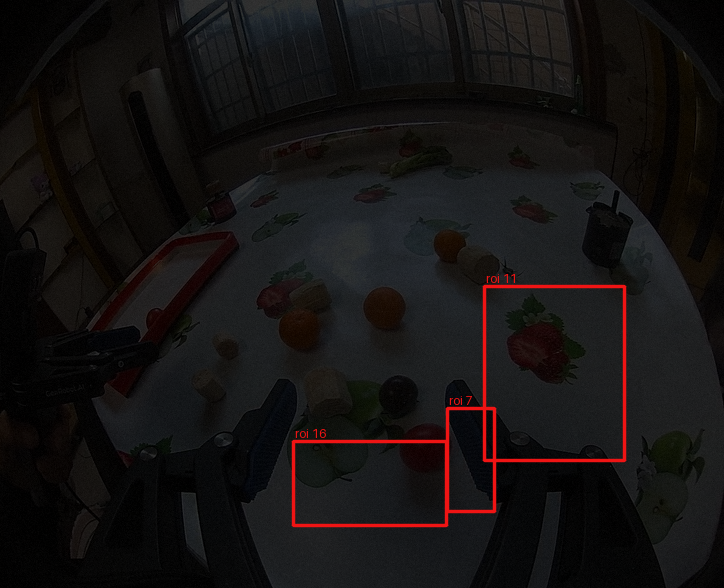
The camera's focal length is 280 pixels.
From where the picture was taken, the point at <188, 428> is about 19.9 cm away.
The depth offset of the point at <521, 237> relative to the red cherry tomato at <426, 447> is 16.6 cm.
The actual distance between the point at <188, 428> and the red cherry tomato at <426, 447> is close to 20.7 cm.
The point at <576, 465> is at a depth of 6.0 cm.
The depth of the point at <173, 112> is 126.9 cm.
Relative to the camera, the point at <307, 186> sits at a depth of 56.8 cm.
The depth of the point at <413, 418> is 18.4 cm.
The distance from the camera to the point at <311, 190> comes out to 53.9 cm.
